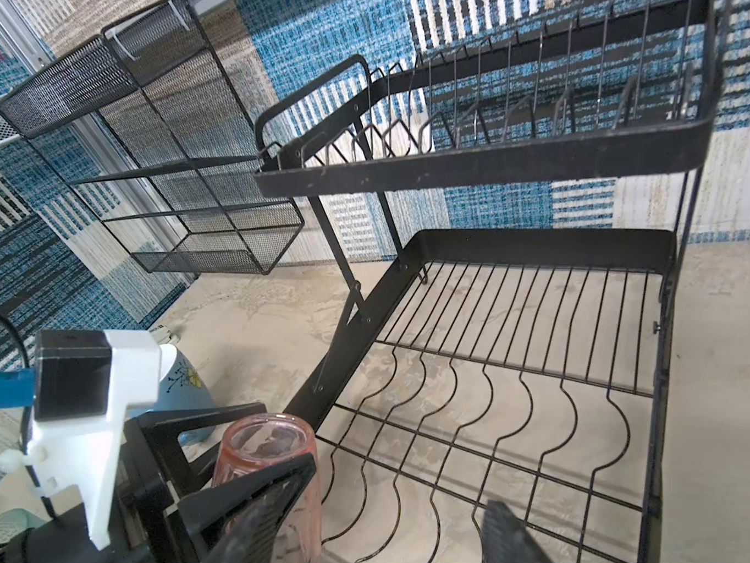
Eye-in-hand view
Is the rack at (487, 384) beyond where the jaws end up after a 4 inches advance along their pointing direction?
Yes
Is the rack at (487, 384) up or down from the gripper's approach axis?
Down
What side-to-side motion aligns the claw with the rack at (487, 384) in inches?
4.4 inches to the right
